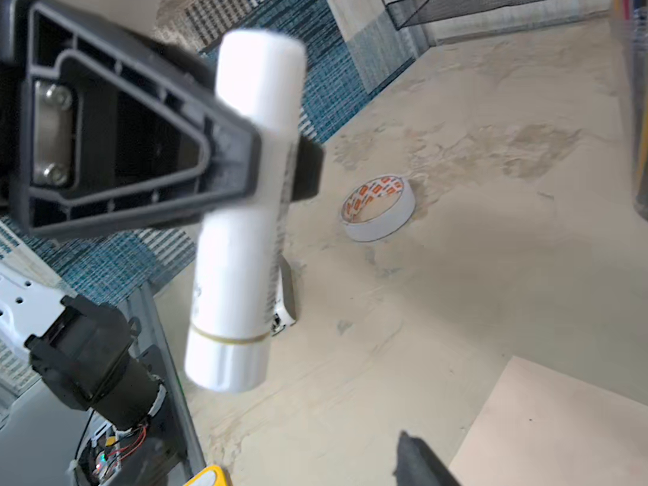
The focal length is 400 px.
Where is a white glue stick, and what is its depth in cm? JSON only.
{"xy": [242, 232], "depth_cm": 10.7}
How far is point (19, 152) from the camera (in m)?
0.12
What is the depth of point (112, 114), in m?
0.13
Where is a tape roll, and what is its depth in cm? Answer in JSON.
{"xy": [379, 208], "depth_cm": 49.9}
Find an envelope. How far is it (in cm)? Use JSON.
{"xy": [601, 472], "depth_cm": 21.5}
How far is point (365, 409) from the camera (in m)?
0.32
